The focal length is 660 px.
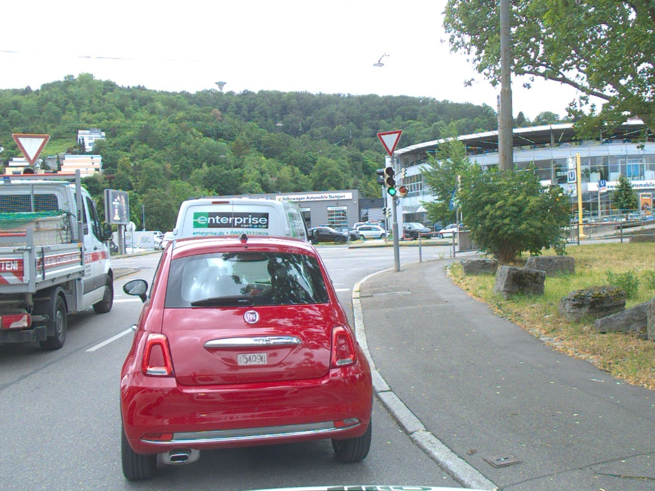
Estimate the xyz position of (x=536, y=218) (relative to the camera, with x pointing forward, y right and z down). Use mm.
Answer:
(17398, 5540, -693)

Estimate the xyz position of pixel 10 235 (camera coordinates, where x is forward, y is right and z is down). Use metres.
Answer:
(9.32, -4.41, -0.14)

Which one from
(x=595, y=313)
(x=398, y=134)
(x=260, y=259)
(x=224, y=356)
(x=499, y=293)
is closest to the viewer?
(x=224, y=356)

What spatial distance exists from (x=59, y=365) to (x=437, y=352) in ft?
14.8

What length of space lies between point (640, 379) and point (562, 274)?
880 cm

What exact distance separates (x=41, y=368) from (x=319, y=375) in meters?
5.02

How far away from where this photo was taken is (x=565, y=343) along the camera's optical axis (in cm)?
784

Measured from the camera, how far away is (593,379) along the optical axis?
20.1 ft

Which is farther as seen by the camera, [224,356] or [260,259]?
[260,259]

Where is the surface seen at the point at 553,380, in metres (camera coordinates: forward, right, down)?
(6.15, 2.12, 1.20)

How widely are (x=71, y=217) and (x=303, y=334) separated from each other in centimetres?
715

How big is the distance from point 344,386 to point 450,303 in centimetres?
767

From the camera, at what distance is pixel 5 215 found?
31.3 feet

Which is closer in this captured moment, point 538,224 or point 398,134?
point 538,224

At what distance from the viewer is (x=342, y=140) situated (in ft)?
117

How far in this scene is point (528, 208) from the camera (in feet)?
57.1

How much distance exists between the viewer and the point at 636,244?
23997 millimetres

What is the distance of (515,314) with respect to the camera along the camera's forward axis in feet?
32.4

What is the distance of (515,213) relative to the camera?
17506 mm

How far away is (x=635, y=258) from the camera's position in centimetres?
1818

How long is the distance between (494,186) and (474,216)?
985mm

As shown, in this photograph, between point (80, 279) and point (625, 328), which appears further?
point (80, 279)

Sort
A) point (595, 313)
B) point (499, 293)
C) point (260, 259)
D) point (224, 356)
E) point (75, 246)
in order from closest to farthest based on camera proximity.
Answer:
point (224, 356) < point (260, 259) < point (595, 313) < point (75, 246) < point (499, 293)
